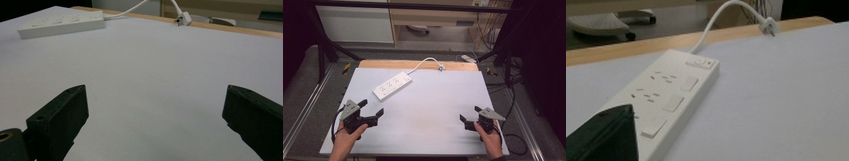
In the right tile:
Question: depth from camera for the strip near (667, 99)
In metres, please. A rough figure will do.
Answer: 0.31

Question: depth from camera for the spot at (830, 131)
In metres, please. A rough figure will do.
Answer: 0.31

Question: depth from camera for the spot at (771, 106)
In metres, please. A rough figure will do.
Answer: 0.35

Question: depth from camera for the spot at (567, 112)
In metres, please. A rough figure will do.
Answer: 0.32

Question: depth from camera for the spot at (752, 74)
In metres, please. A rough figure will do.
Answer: 0.41

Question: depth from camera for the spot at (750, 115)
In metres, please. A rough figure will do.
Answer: 0.33

